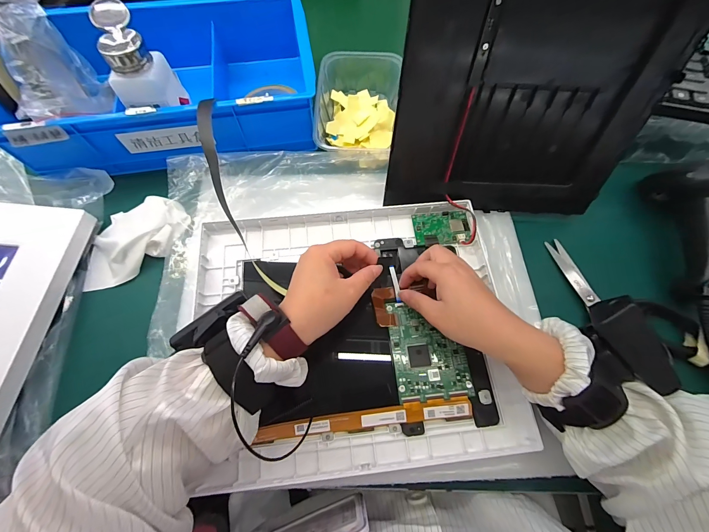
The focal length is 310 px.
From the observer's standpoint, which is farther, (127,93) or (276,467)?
(127,93)

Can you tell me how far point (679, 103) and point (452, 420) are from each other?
0.444 metres

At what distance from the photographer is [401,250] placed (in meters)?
0.343

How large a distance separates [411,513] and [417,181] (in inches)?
12.88

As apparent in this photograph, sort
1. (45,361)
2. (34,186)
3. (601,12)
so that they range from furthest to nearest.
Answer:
(34,186) → (45,361) → (601,12)

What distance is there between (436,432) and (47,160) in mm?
512

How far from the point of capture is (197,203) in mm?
364

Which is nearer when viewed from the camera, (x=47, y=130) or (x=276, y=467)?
(x=276, y=467)

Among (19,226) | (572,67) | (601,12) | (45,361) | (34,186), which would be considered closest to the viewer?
(601,12)

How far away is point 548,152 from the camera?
0.324 meters

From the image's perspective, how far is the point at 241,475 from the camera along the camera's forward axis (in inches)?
10.39

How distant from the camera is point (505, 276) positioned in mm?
339

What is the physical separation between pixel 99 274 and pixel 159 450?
0.796 feet

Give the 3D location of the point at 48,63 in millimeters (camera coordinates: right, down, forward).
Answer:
(-321, -212, 324)

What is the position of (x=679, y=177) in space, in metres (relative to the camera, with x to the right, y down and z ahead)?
(0.372, -0.101, 0.354)

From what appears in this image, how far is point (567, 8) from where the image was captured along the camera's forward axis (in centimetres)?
23.9

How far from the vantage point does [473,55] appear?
0.843 ft

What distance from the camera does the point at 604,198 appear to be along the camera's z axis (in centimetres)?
40.9

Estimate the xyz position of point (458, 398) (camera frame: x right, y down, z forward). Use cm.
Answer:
(9.5, 12.1, 28.2)

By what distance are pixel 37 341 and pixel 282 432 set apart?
0.257 meters

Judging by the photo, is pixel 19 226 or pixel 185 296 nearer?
pixel 185 296

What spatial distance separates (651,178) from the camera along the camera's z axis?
38.3 cm

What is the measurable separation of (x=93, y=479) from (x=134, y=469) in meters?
0.021
